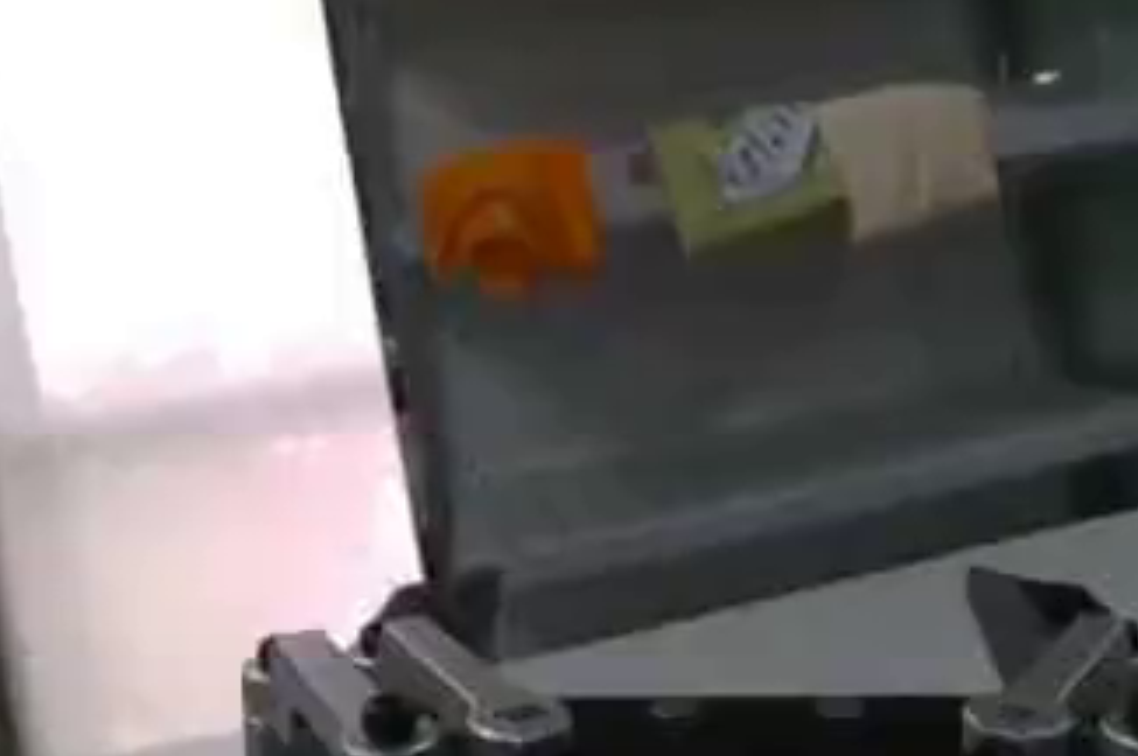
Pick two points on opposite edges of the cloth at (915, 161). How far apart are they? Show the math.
Actual size ≈ 15.0 cm
Edge pixels: (894, 89), (932, 216)
Apparent size = √((932 − 894)² + (216 − 89)²) = 133 px
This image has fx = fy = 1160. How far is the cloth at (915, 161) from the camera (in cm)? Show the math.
Depth = focal length × actual size / apparent size = 1160 × 15.0 / 133 = 130.8 cm
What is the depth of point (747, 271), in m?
1.63
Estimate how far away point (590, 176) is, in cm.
126.1
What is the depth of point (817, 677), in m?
0.58
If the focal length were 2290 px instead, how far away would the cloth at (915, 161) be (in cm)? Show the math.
Depth = focal length × actual size / apparent size = 2290 × 15.0 / 133 = 258.3 cm
